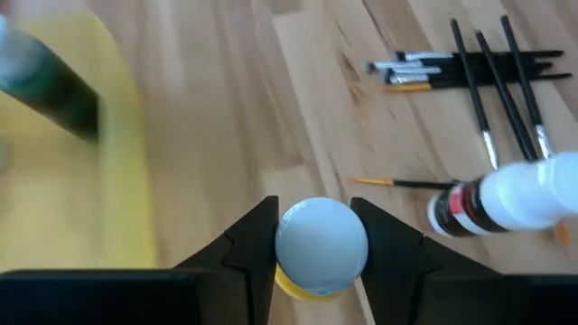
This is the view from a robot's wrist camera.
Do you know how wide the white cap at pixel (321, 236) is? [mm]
The white cap at pixel (321, 236): about 27 mm.
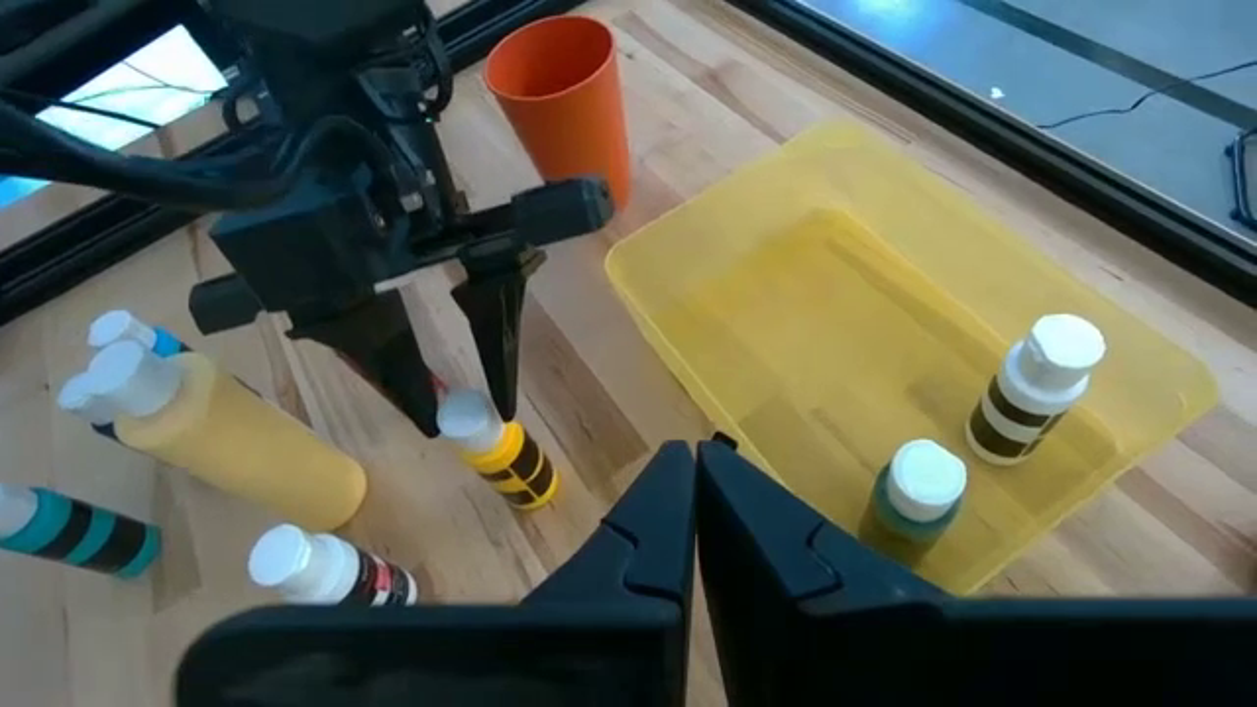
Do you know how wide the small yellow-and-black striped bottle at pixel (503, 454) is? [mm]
The small yellow-and-black striped bottle at pixel (503, 454): about 31 mm.
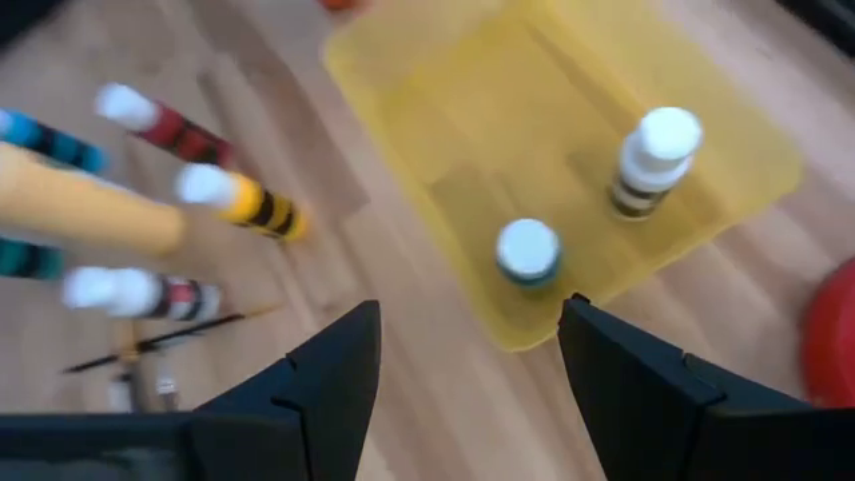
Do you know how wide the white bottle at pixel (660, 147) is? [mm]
The white bottle at pixel (660, 147): about 34 mm.
